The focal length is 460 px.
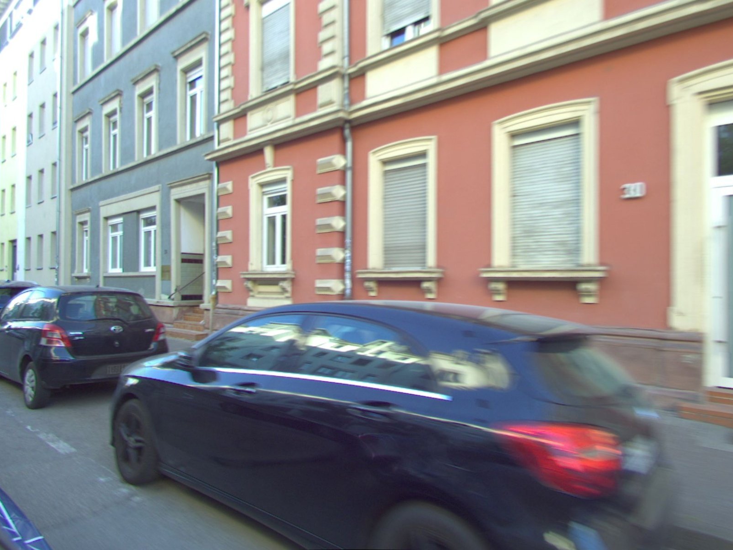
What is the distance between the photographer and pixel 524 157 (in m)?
6.26

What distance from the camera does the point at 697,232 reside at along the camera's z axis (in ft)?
16.0

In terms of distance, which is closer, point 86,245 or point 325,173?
point 325,173

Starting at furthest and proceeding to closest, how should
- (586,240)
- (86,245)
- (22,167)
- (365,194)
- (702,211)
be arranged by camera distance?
(22,167) → (86,245) → (365,194) → (586,240) → (702,211)

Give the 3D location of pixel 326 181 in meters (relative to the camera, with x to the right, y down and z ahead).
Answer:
(-0.72, -1.62, 8.14)

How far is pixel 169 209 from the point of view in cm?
1200

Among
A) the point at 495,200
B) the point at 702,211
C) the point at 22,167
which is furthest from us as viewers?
the point at 22,167

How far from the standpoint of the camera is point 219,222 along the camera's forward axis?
33.9 ft

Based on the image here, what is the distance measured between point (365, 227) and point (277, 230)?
2.32 meters

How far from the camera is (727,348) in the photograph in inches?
193

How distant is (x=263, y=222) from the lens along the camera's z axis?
961cm

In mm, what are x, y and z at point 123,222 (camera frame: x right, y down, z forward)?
(-8493, -1773, 15840)

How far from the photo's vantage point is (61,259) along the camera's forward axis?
17308 mm

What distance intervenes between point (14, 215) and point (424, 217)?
76.3 feet

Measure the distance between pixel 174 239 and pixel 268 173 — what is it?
4.27 meters

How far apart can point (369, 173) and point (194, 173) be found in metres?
5.53

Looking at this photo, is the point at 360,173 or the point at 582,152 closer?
the point at 582,152

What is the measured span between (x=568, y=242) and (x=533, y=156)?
3.98 ft

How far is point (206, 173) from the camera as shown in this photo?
35.4 ft

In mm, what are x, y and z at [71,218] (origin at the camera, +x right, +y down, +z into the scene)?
(-11280, -2086, 17263)

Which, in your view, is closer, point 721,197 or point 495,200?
point 721,197

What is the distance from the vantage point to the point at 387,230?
7685mm

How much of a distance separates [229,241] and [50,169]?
523 inches
